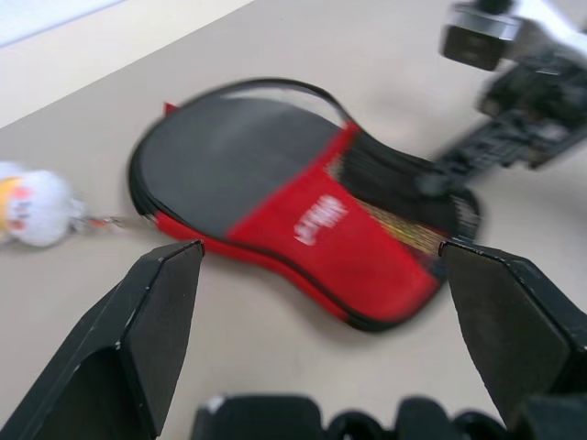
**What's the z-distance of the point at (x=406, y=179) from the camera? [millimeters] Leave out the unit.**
262

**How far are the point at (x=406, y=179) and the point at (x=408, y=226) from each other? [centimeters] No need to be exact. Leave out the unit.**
4

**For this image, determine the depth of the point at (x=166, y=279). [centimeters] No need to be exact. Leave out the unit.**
8

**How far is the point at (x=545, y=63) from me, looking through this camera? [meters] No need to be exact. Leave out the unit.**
0.21

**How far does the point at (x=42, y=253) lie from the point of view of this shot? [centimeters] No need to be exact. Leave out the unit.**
25

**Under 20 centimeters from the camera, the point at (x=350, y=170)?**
no

